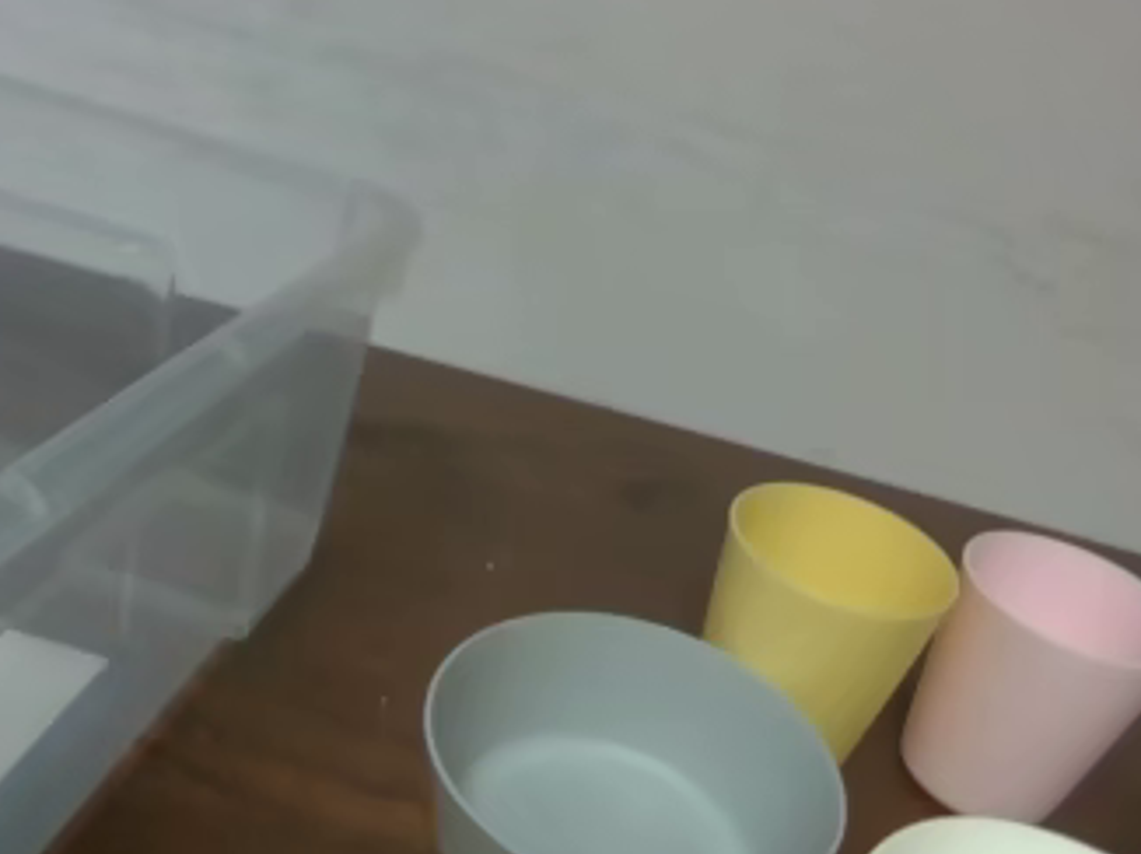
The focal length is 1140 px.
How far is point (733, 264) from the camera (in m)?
0.570
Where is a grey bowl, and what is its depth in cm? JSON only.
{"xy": [638, 771], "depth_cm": 36.8}
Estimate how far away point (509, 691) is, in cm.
35.1
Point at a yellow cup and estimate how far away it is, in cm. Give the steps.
Location: (855, 617)
Edges: (730, 537), (909, 666)
Size in pixels = √((909 - 730)² + (666 - 537)²) = 221 px
True size ≈ 6.8 cm
Distance = focal length × true size / size in pixels = 1140 × 6.8 / 221 = 35.1 cm
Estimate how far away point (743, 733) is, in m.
0.353
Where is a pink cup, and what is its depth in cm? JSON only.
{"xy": [1058, 649], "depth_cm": 34.1}
